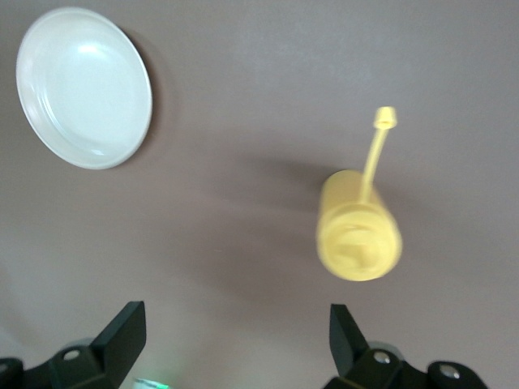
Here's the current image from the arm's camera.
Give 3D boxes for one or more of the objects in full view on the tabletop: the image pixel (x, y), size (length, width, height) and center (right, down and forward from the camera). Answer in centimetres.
- yellow cup with straw: [358, 239], [13.1, 6.3, 18.8], [8.6, -1.4, 30.5] cm
- white plate: [84, 89], [19.9, 19.0, 1.9], [-23.6, -13.7, 42.7] cm

